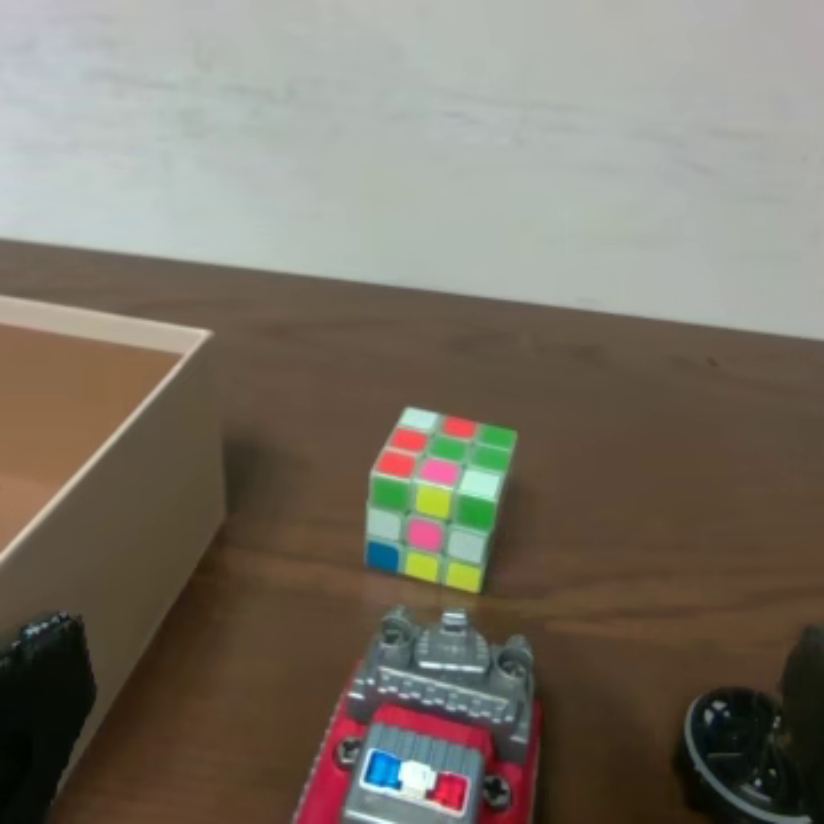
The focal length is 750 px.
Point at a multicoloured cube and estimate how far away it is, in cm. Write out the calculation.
Position in the image: (442, 468)
Opposite edges: (416, 576), (453, 418)
Size in the image = sqrt((453 - 416)^2 + (576 - 418)^2) = 162 px
Physical size: about 7.4 cm
Depth = focal length * physical size / size in the image = 750 * 7.4 / 162 = 34.3 cm
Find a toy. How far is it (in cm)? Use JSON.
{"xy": [431, 740], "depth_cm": 18.2}
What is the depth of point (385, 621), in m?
0.244
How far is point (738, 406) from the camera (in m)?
0.503
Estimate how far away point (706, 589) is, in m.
0.352
